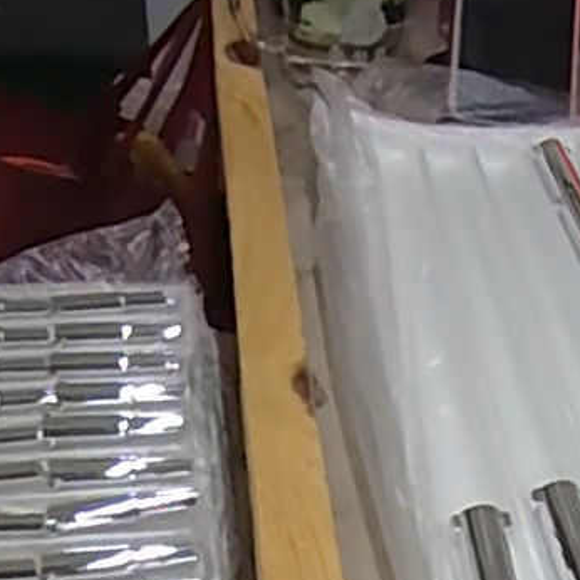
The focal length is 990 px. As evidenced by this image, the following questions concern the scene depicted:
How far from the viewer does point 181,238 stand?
0.705 metres

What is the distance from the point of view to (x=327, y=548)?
13.85 inches

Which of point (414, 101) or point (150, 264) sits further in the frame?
point (150, 264)

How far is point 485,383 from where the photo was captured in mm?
400

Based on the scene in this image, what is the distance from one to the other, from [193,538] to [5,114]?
0.492 m

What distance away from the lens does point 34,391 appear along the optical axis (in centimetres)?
60.6

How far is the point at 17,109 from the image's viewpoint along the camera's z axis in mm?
892

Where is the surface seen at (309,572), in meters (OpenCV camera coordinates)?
(0.007, 0.099, 0.343)

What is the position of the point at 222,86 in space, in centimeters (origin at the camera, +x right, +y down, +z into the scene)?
(-3.9, -11.9, 57.9)

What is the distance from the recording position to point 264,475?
0.381 meters

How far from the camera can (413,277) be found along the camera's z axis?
1.459 ft

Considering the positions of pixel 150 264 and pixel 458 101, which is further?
pixel 150 264

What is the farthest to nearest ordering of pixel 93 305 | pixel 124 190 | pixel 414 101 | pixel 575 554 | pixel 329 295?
pixel 124 190, pixel 93 305, pixel 414 101, pixel 329 295, pixel 575 554

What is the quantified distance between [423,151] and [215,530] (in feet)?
0.773

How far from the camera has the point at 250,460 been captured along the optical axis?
389 millimetres

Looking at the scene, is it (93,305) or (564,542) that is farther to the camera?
(93,305)

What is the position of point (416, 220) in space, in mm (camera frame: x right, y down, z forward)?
(62, -34, 478)

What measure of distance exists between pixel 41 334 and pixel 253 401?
0.928 feet

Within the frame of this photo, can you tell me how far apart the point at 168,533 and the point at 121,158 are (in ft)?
1.474

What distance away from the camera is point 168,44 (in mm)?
845

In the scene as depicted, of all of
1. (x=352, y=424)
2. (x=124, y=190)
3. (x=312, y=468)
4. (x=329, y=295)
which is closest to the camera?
(x=312, y=468)

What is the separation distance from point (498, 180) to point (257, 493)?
0.230 m

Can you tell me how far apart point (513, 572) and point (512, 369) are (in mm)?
100
